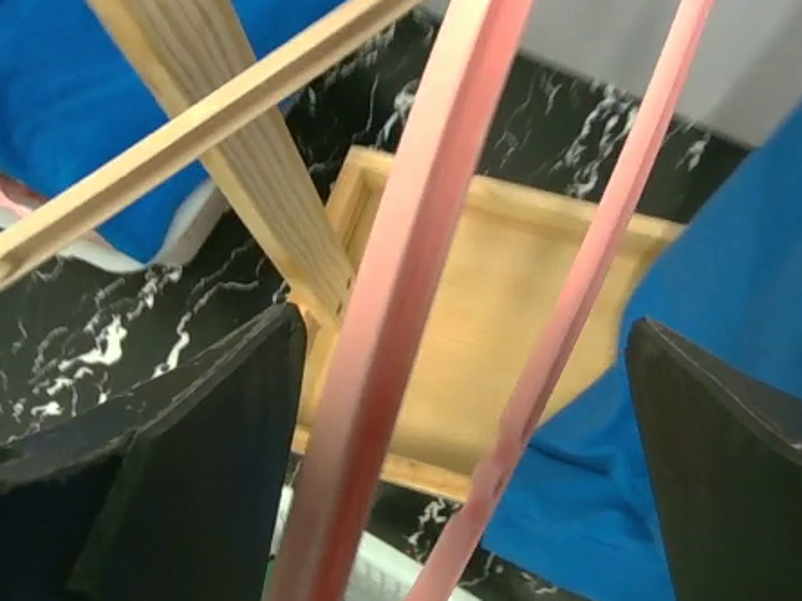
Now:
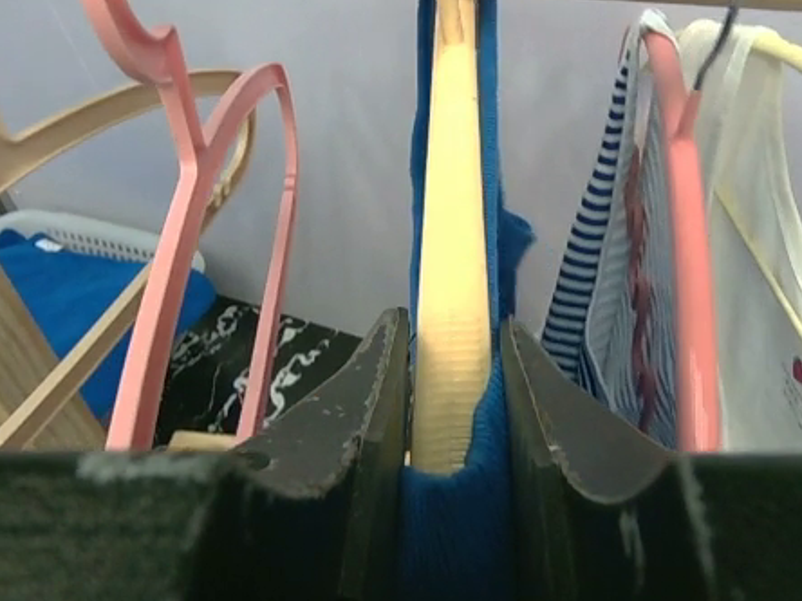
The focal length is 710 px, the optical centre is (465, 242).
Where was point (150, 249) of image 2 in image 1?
out of view
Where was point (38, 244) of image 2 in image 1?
out of view
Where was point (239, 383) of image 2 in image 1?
[401, 100]
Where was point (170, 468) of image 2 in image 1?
on the gripper
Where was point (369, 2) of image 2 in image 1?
out of view
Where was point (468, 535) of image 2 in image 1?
moved
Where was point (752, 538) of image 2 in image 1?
on the gripper
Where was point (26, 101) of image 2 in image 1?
out of view
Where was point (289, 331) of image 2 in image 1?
hidden
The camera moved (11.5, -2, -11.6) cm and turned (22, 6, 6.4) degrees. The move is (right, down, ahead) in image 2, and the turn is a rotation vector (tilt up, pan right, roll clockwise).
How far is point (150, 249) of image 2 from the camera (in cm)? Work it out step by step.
Match in image 1: out of view, so can't triangulate
Depth ~ 76.5 cm
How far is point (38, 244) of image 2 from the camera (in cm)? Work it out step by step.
Match in image 1: out of view, so can't triangulate
Depth ~ 76.0 cm
